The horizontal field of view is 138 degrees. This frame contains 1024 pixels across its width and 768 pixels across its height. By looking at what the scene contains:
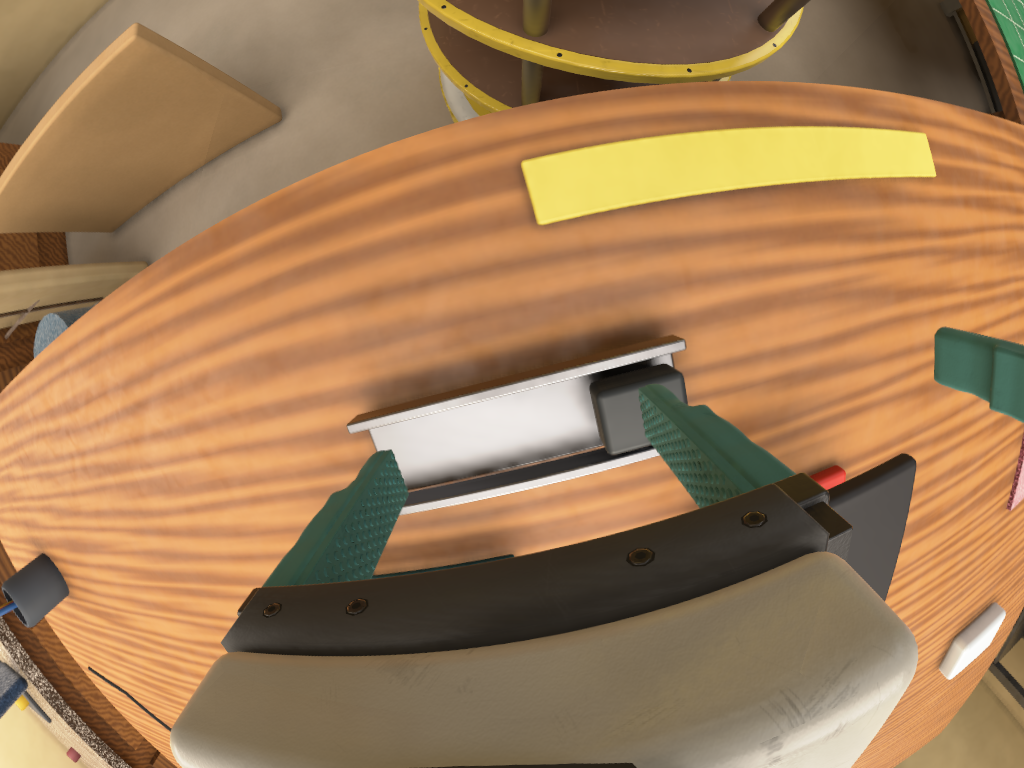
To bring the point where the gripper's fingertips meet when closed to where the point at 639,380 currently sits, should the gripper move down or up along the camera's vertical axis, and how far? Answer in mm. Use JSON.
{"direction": "up", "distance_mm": 29}

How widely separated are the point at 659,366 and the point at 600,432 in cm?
6.0

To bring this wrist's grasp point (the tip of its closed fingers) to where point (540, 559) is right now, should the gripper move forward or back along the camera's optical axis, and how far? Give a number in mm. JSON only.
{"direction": "back", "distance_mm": 114}

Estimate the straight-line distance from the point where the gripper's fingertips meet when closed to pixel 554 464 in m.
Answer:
0.13

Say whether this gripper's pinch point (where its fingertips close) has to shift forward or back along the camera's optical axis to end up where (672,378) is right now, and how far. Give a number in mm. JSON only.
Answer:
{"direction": "forward", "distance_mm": 71}

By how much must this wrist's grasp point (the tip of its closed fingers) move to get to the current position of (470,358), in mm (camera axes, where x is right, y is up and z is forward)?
(-34, 45, 131)

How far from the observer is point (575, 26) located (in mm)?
344

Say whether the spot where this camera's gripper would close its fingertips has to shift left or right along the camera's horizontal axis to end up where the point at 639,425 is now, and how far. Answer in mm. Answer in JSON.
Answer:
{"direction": "right", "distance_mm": 78}

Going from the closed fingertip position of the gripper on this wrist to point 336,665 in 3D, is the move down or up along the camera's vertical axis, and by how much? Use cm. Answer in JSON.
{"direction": "down", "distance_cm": 1.7}

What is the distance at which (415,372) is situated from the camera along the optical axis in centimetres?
31.8

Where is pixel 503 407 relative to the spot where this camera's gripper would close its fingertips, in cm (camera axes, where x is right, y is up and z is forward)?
(-0.9, 0.9, 12.7)

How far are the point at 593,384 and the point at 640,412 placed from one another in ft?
0.12

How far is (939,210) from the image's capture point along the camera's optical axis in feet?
0.87

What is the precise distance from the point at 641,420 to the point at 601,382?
37 mm

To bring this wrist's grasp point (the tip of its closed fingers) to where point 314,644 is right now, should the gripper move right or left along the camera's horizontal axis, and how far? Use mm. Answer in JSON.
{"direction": "left", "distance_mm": 36}

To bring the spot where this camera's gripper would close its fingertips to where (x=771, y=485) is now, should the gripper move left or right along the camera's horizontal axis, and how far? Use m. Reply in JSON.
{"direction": "right", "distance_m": 0.046}

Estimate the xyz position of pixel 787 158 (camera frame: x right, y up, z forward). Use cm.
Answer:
(22.4, 18.4, 26.2)

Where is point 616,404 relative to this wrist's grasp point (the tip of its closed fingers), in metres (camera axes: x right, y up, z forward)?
(0.062, 0.014, 0.075)

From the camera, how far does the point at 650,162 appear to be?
0.884 ft

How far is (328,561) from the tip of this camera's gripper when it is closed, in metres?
0.10
